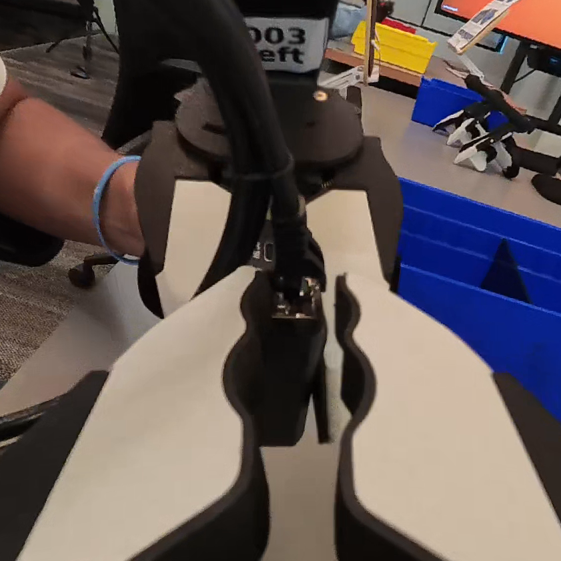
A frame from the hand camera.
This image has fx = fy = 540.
depth from camera for the point at (261, 530)
Report lengths in centimeters.
7.7
depth from camera for the point at (535, 105)
Report lengths in centimeters.
471.5
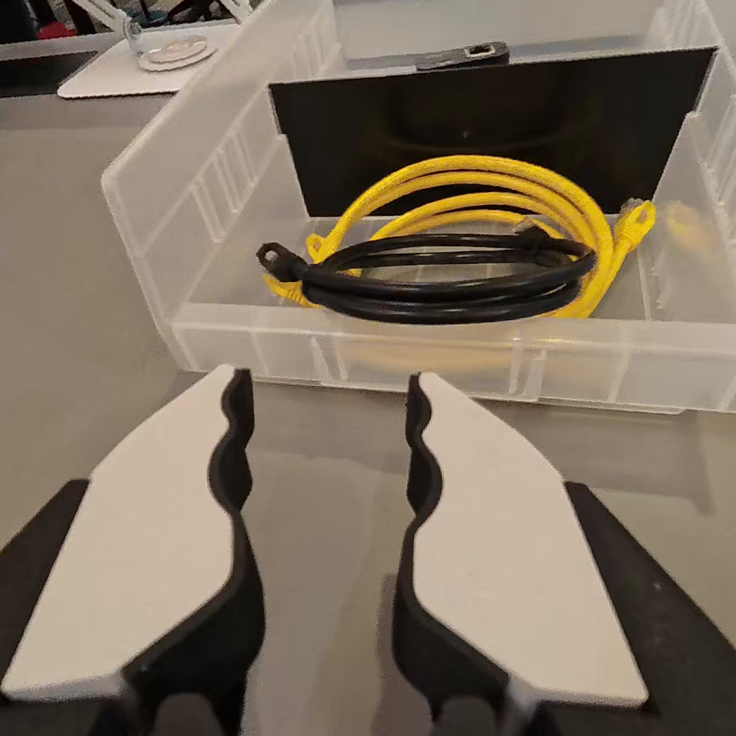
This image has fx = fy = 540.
depth from camera for the point at (42, 455)
Report lengths in centimeters.
23.3
depth from camera for the point at (721, 114)
Report lengths in centimeters.
22.7
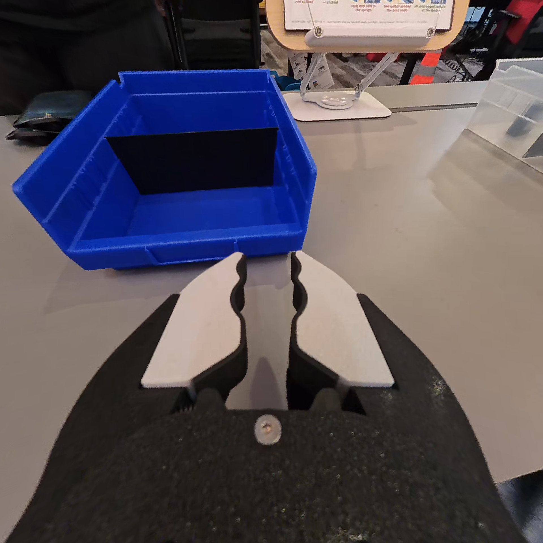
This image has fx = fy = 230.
depth from camera for the point at (503, 409)
Report lengths in centimeters.
16.8
depth from camera for the point at (6, 255)
Report lengths in centimeters.
25.0
